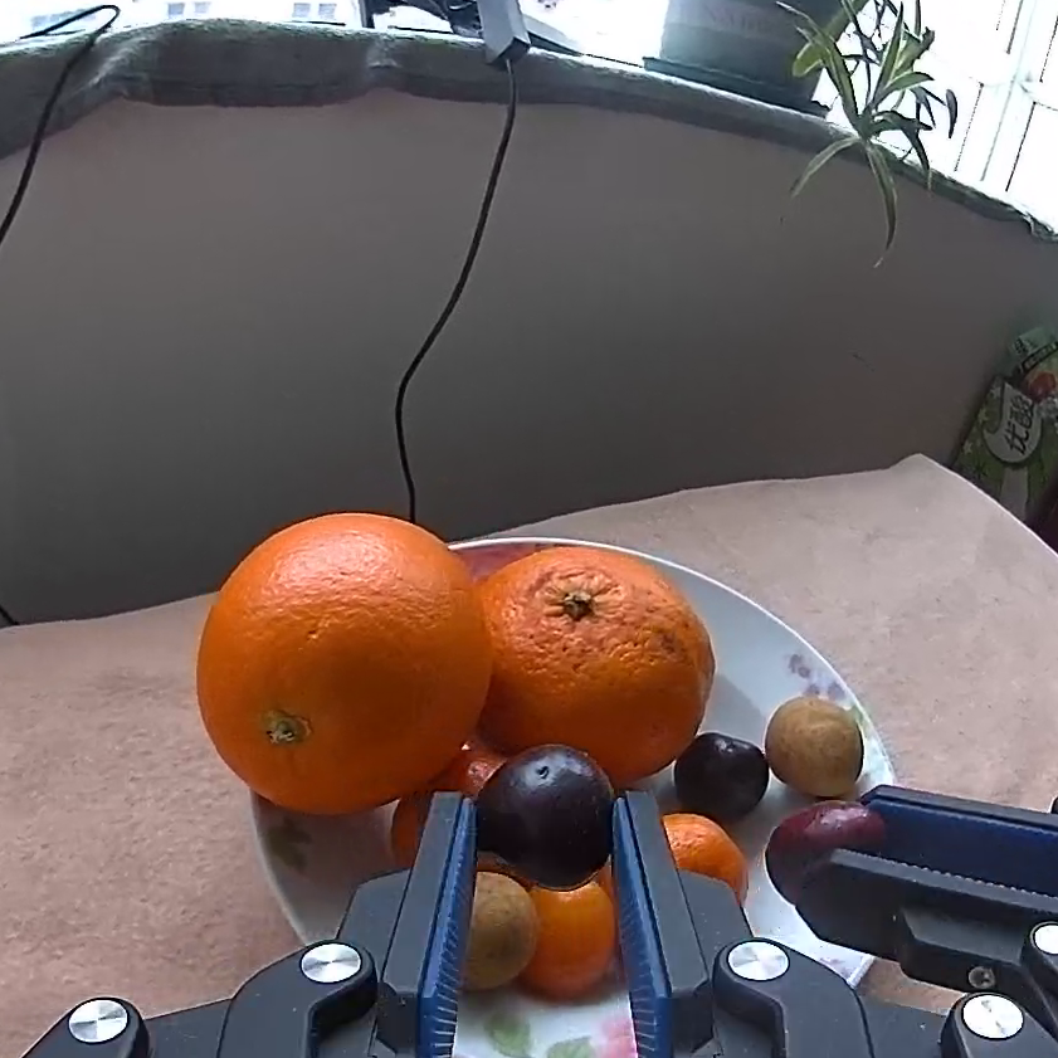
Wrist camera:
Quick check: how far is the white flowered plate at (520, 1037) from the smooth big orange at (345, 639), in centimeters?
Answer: 8.9cm.
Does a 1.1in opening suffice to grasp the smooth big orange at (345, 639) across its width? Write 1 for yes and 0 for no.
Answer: 0
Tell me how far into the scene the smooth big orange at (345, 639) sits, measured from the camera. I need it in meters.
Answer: 0.138m.
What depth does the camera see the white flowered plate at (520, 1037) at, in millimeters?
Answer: 144mm.
